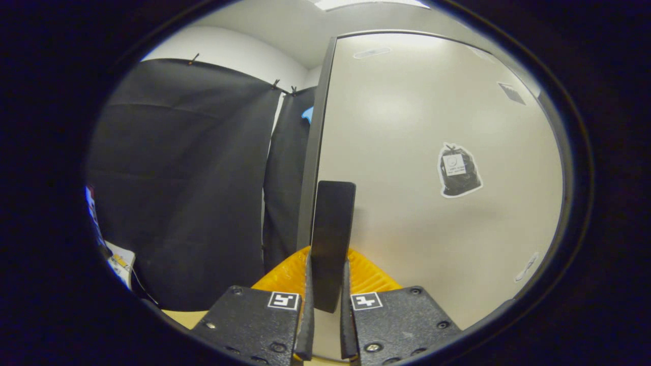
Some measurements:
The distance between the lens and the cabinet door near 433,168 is 12 cm.
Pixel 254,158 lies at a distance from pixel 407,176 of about 49 cm.
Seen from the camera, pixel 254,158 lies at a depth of 49 cm.
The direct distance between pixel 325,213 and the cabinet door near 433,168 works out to 10 cm.
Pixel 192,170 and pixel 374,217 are 49 cm apart.
